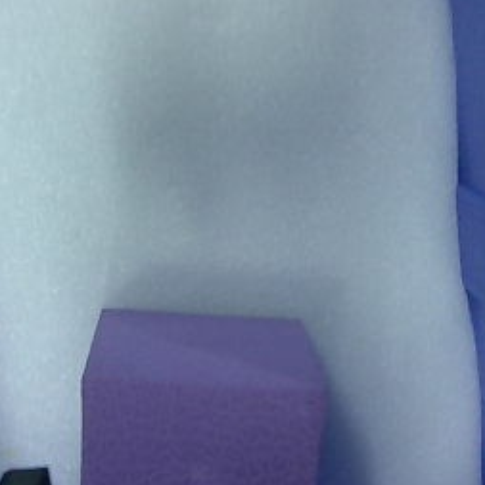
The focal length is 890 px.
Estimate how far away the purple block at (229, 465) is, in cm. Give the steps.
Real size ~ 5.7 cm
Opposite edges: (82, 457), (316, 471)
Size in pixels = sqrt((316 - 82)**2 + (471 - 457)**2) = 234 px
Distance = focal length * real size / size in pixels = 890 * 5.7 / 234 = 21.7 cm
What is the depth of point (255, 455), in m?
0.217
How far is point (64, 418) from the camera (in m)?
0.269
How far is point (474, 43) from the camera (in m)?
0.244
